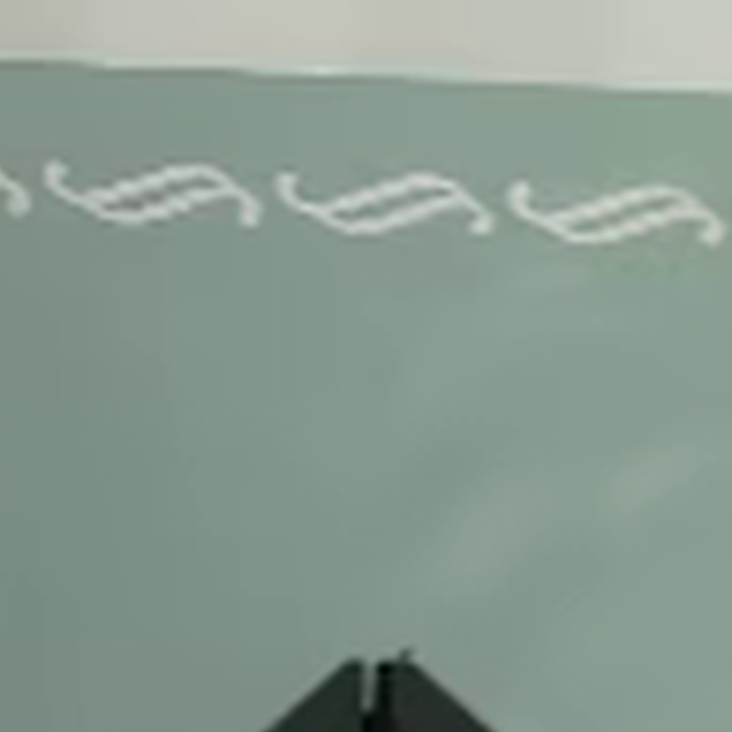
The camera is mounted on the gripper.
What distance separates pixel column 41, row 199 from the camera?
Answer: Along the camera's viewing axis, pixel column 41, row 199 is 28.5cm out.
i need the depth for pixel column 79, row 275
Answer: The picture puts pixel column 79, row 275 at a depth of 28.8cm.
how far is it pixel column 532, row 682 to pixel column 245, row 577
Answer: Straight-line distance, pixel column 532, row 682 to pixel column 245, row 577: 5.4cm.
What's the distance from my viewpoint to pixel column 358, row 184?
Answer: Measured from the camera, pixel column 358, row 184 is 28.5cm away.
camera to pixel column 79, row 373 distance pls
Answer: Along the camera's viewing axis, pixel column 79, row 373 is 29.3cm out.
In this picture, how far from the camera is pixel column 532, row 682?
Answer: Relative to the camera, pixel column 532, row 682 sits at a depth of 30.6cm.
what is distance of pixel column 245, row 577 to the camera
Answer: The estimated depth of pixel column 245, row 577 from the camera is 30.2cm.
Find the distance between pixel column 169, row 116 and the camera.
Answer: From where the picture was taken, pixel column 169, row 116 is about 28.2cm away.
